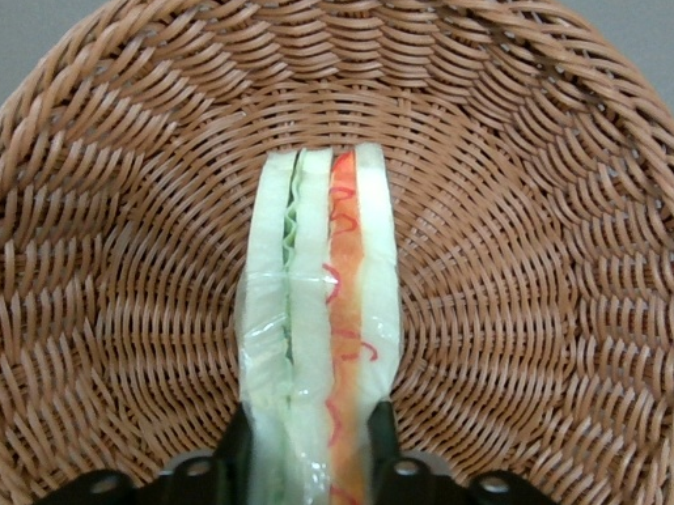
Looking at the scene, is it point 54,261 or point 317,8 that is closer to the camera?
point 317,8

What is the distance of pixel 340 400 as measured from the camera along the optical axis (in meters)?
0.141

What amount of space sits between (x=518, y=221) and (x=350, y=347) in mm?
114

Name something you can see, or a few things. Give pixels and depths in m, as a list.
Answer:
- sandwich (322, 325): 0.147 m
- reddish-brown woven basket (562, 207): 0.216 m

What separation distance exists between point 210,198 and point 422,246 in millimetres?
94

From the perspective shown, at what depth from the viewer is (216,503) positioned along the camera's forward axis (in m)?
0.104

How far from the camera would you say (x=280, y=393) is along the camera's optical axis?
0.461 ft

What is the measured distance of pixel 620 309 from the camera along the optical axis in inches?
8.12

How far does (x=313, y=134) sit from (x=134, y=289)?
0.346ft

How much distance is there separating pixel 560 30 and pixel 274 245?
4.69 inches

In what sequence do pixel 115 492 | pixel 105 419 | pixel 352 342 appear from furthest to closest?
pixel 105 419, pixel 352 342, pixel 115 492

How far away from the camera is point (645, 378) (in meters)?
0.200

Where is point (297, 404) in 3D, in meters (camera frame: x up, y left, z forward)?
(-0.042, 0.011, 0.140)

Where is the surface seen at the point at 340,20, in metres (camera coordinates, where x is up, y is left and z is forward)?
(0.084, -0.002, 0.185)

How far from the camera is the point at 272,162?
17.7 cm

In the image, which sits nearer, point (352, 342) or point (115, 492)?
point (115, 492)

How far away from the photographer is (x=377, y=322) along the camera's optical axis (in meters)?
0.148

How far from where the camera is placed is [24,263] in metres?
0.201
